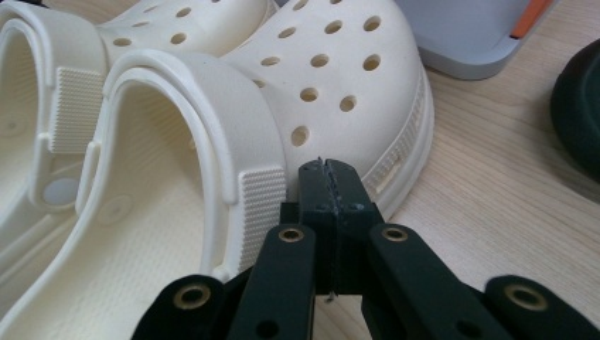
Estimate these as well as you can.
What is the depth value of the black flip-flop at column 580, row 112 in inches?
5.5

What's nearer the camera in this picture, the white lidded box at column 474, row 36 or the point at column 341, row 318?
point at column 341, row 318

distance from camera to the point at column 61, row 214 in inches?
6.5

